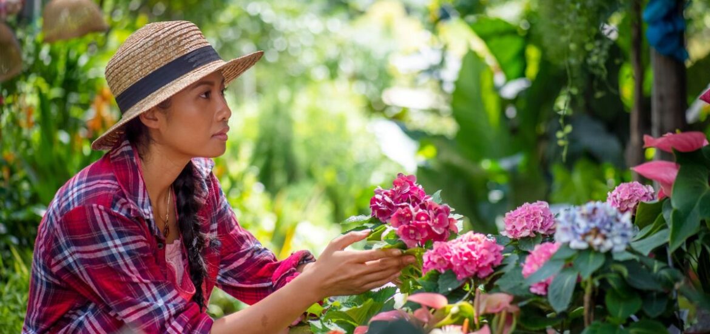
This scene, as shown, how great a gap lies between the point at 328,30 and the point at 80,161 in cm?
462

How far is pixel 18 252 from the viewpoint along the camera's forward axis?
3.33 m

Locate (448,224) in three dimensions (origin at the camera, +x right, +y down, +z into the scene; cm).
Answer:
(19, 12, 163)

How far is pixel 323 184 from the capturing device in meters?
5.67

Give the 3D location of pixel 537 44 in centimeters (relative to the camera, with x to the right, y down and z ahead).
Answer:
(113, -76, 498)

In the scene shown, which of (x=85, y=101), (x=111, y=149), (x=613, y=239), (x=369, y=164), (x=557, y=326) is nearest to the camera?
(x=613, y=239)

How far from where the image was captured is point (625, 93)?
5.79 m

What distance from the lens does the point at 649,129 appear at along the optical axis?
4180 millimetres

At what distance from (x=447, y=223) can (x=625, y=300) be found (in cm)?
40

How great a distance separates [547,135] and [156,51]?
3.49 meters

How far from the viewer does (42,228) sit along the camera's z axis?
190 centimetres

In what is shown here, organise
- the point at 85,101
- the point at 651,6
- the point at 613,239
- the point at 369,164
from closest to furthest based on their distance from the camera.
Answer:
the point at 613,239
the point at 651,6
the point at 85,101
the point at 369,164

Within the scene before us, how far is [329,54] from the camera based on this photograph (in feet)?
26.5

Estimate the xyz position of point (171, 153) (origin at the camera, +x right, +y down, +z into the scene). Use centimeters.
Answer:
(-46, -3, 200)

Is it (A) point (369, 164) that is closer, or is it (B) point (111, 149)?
(B) point (111, 149)

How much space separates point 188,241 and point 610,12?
5.78ft

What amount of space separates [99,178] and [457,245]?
2.96ft

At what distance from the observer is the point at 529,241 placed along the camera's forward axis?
1590 mm

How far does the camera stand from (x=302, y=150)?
20.2 feet

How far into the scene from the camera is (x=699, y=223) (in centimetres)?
137

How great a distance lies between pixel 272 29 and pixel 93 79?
2.67 metres

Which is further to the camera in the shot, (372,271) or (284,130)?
(284,130)

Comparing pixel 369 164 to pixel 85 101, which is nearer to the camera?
pixel 85 101
